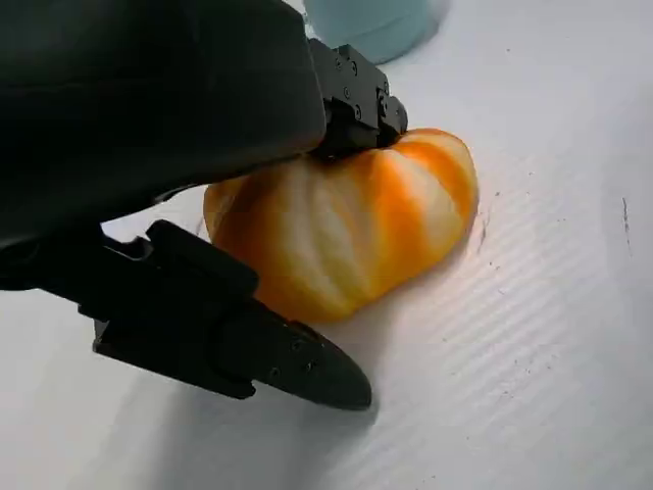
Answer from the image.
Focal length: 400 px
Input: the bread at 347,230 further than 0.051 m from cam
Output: Yes.
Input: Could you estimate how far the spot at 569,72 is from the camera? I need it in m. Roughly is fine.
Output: 0.17 m.
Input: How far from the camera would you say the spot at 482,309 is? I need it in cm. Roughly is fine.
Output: 13 cm.
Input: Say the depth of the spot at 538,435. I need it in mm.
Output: 103 mm.
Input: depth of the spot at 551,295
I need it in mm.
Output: 121 mm.
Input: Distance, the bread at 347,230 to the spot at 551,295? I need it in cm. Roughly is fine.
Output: 6 cm.
